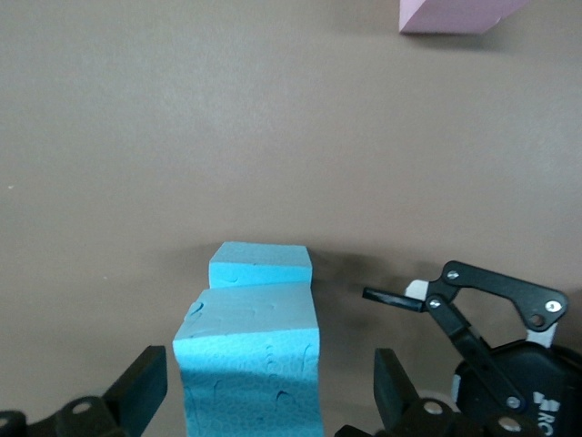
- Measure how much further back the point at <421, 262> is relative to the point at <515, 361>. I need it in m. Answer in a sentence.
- The difference in camera distance, the point at <421, 262> minus the point at <515, 361>, is 0.082 m.
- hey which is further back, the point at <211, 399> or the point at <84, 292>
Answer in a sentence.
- Comparing the point at <84, 292> and the point at <211, 399>, the more distant object is the point at <84, 292>.
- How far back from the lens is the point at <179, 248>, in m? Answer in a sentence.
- The picture puts the point at <179, 248> at a depth of 0.253 m.
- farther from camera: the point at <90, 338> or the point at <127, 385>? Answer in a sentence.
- Of the point at <90, 338> and the point at <127, 385>, the more distant from the viewpoint is the point at <90, 338>.
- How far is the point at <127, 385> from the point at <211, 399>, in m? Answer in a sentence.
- In the real scene, the point at <127, 385> and the point at <211, 399> are separated by 0.032 m, point to point.
